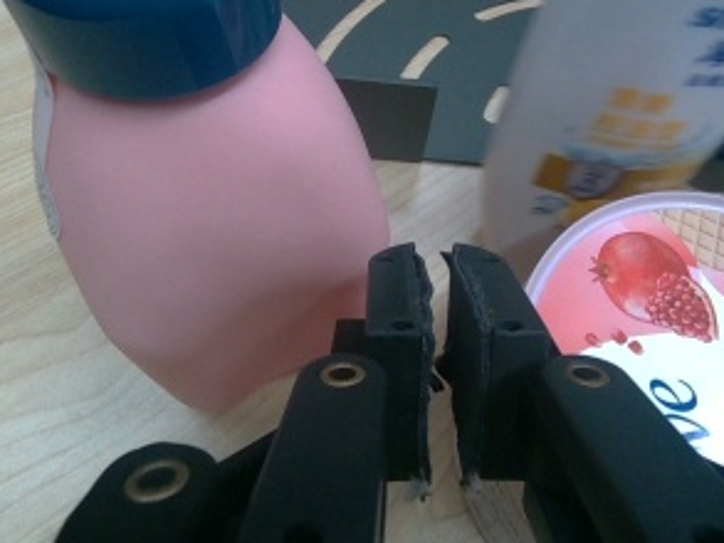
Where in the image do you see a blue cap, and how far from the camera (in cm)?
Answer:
[151, 30], 7.1 cm
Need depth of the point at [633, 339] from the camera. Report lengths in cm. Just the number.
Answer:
11.1
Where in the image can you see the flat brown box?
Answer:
not in view
